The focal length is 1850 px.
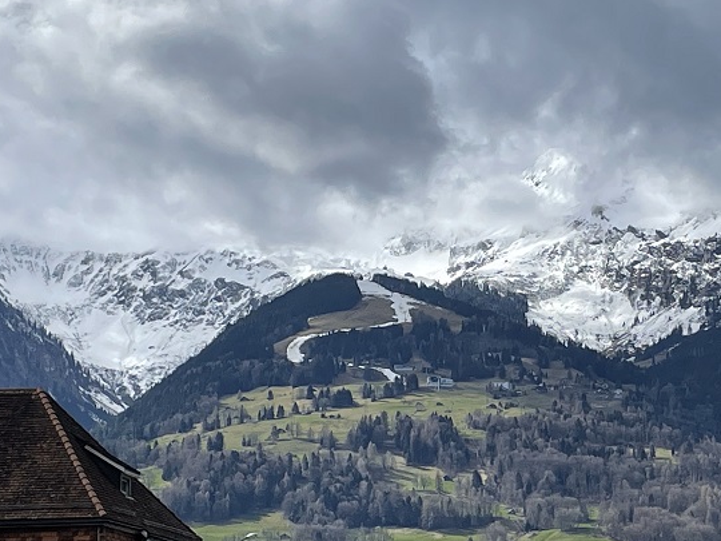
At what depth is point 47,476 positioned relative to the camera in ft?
224

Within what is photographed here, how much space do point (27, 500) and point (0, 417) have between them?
5723mm

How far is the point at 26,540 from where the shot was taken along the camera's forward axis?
6592 centimetres

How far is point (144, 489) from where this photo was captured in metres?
78.2

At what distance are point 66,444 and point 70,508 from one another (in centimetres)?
445

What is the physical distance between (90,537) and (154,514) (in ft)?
25.3

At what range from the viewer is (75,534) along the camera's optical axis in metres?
65.6

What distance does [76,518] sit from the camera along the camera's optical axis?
214ft

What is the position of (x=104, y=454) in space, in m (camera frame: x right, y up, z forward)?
(-10.16, -7.32, 73.62)

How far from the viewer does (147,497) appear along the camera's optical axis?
248 feet

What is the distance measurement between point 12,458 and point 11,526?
4062 mm

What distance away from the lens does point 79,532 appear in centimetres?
6557

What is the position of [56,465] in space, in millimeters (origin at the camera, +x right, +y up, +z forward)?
(-11258, -7229, 68711)

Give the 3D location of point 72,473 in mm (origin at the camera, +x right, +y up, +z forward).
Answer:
(-10557, -7450, 68000)

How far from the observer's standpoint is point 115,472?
7278cm

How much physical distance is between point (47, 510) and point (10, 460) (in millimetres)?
4293

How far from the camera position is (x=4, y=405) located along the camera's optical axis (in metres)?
72.3
